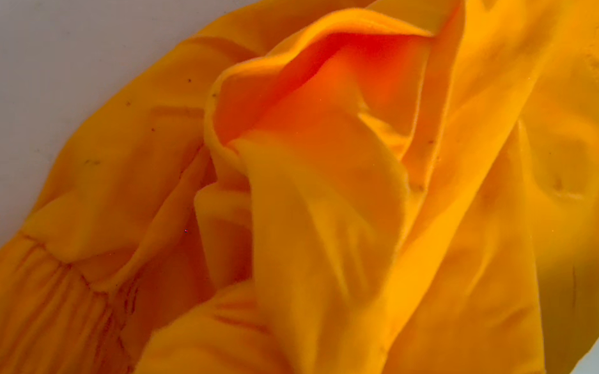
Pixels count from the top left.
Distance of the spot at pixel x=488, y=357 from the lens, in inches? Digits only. 6.6
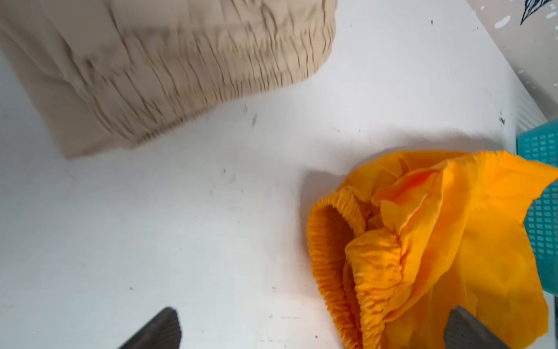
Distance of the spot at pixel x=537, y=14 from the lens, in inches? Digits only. 17.1
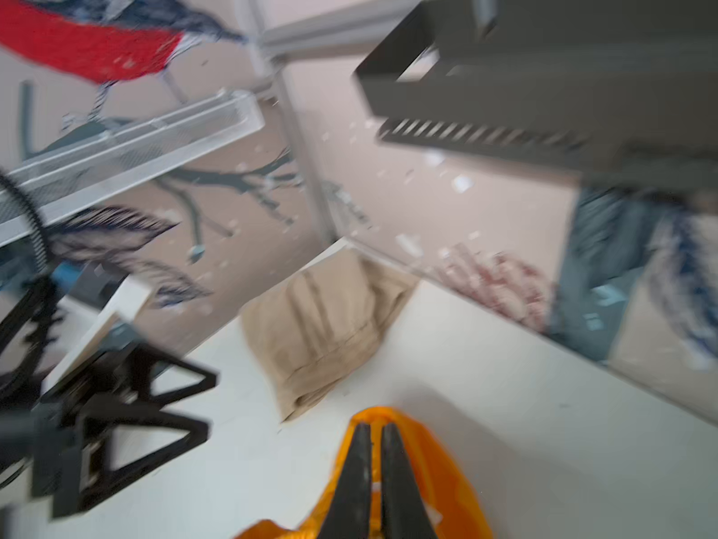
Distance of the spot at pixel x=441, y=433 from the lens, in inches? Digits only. 15.7
